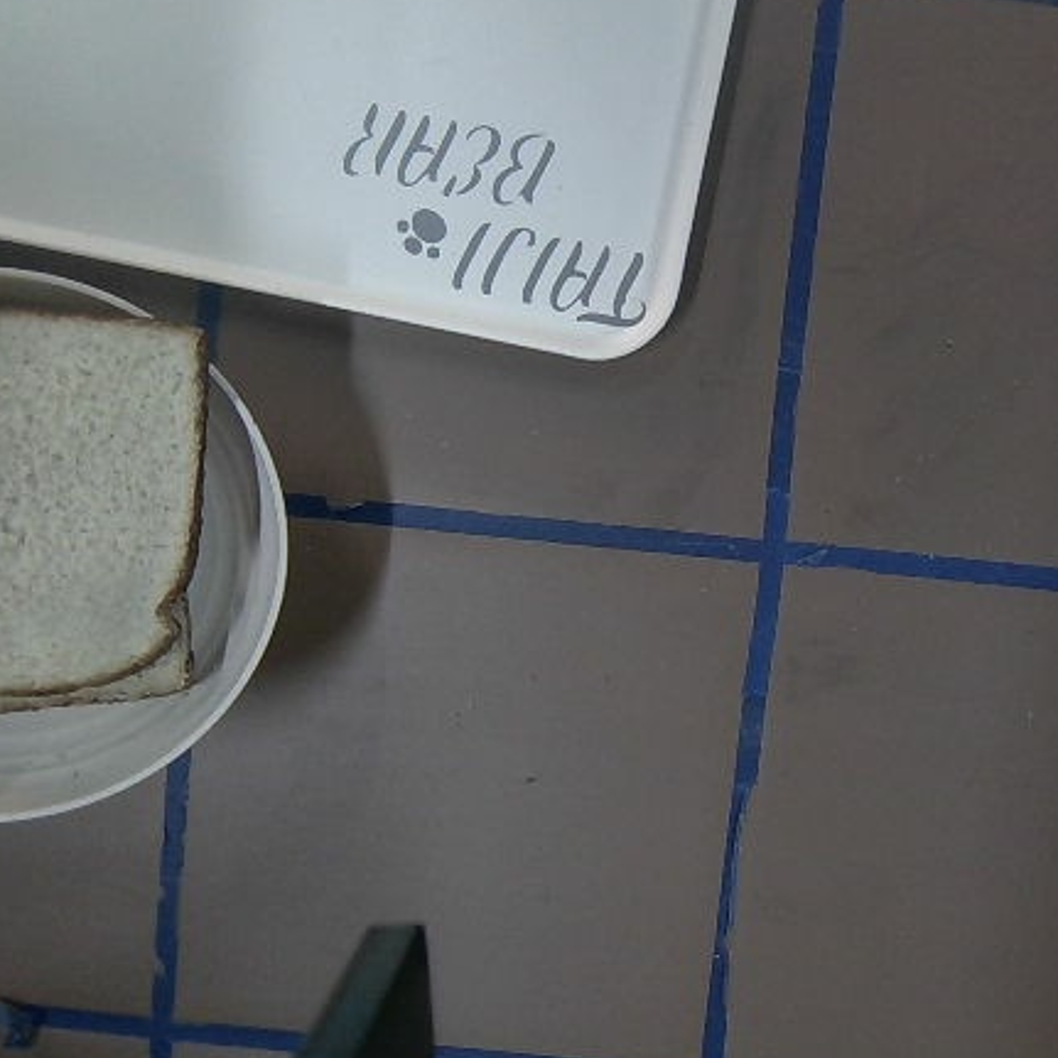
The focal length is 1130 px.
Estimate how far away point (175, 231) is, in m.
0.469
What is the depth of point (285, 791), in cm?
49.1
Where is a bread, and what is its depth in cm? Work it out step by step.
Pixel: (50, 433)
Edge pixels: (50, 315), (50, 695)
Span in the image = 695 − 315 = 380 px
Real span ≈ 13.5 cm
Distance = focal length × real span ÷ span in the image = 1130 × 13.5 ÷ 380 = 40.1 cm
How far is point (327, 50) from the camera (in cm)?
46.2
